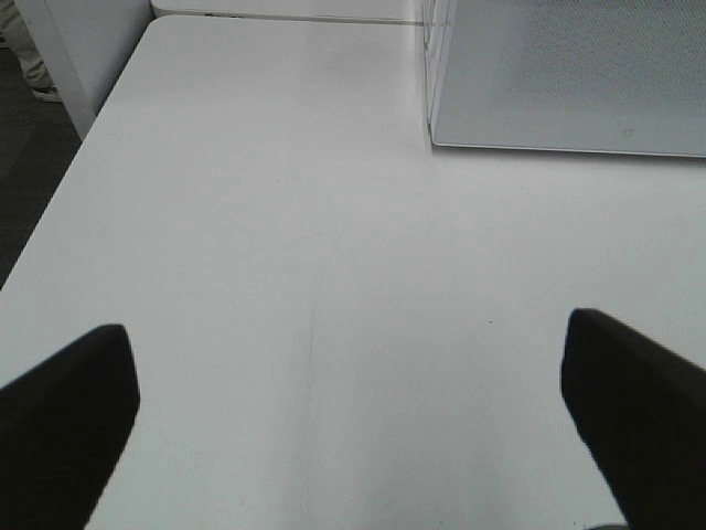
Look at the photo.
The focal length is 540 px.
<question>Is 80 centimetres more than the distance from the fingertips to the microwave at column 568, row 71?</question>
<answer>Yes.</answer>
